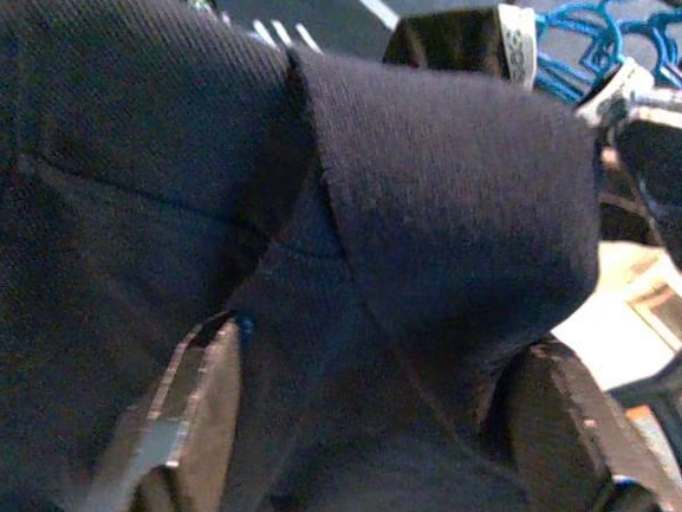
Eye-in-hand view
<question>Can you estimate how far pixel (365,251) is from the cloth @ (350,277) in meters? If something is missing from the image, reply "skip".</question>
<answer>It comes to 0.008m.</answer>
<question>What's the camera's distance to pixel (275,328) in meters?</question>
<answer>It's 0.098m away.</answer>
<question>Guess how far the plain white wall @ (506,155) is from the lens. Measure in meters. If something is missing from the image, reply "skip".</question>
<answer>skip</answer>
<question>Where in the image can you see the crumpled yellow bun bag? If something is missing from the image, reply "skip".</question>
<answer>skip</answer>
